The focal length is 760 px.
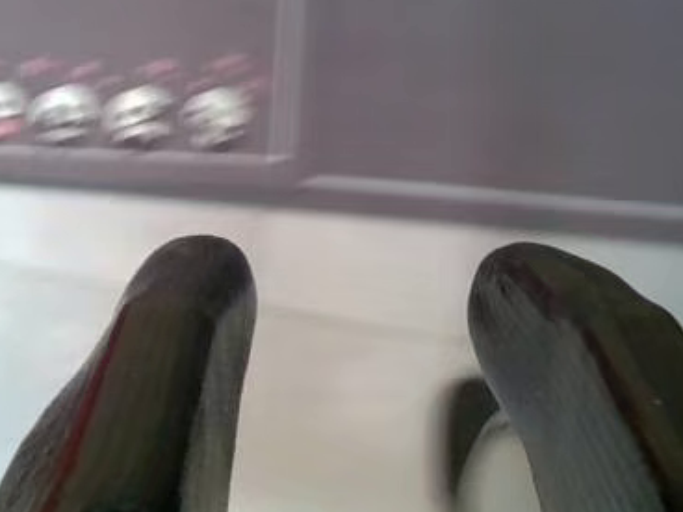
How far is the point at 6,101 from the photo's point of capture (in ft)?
2.193

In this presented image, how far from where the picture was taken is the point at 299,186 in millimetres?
646

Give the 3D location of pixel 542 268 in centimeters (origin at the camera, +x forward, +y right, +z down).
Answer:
(8.9, 2.4, 0.1)

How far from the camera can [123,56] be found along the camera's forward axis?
660 millimetres

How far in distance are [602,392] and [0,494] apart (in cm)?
5.3

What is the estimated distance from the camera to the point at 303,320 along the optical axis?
627mm

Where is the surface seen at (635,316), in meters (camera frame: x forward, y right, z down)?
(0.074, 0.029, 0.006)

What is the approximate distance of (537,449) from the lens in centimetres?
8.7

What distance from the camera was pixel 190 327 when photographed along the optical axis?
71 mm

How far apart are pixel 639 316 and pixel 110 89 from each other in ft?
2.120

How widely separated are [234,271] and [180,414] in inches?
1.13

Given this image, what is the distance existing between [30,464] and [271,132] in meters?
0.584

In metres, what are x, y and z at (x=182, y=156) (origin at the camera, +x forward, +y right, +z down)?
(0.645, -0.137, -0.085)

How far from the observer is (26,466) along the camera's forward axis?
63mm

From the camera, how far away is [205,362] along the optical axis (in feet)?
0.223

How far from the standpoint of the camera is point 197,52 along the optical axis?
0.654m
